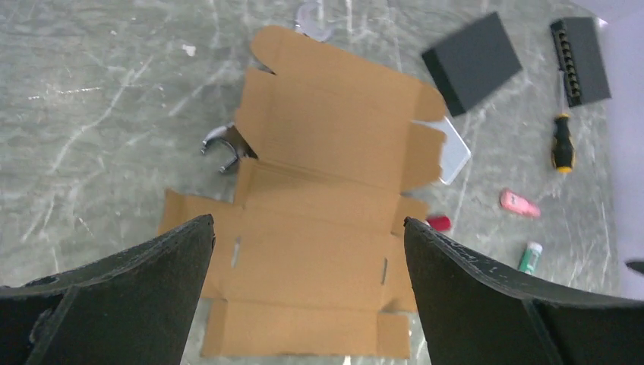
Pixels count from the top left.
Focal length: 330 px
Operator: Which one is more in the foreground, point [165, 41] or point [382, 216]?
Options: point [382, 216] | point [165, 41]
Robot: point [165, 41]
Operator: Who's farther from the camera here, point [489, 40] or point [453, 308]?
Options: point [453, 308] | point [489, 40]
Robot: point [489, 40]
Operator: the camera and point [467, 86] less than 90 centimetres apart?
Options: Yes | No
Robot: Yes
